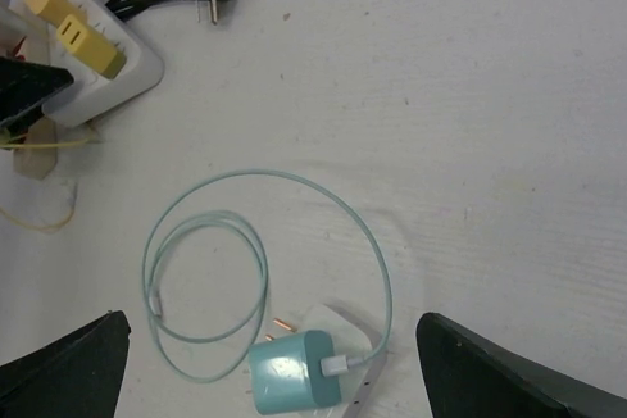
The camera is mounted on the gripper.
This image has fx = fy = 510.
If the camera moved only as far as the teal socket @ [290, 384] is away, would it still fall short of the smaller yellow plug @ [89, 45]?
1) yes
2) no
1)

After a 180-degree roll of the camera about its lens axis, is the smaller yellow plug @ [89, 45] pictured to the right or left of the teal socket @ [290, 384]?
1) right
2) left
1)

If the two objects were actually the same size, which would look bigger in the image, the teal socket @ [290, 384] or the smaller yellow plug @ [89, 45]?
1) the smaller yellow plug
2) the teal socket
2)

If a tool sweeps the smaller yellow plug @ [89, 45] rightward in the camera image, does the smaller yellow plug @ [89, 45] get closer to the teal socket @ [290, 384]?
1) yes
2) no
1)

